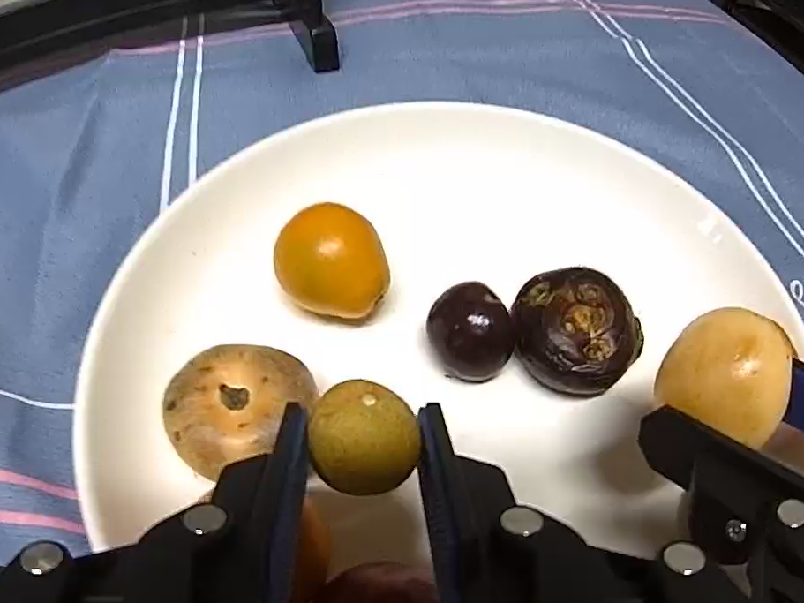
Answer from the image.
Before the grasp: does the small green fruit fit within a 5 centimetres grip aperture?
Yes
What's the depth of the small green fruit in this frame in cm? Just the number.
10.6
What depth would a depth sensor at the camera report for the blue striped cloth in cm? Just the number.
35.1
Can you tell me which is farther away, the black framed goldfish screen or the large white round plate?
black framed goldfish screen
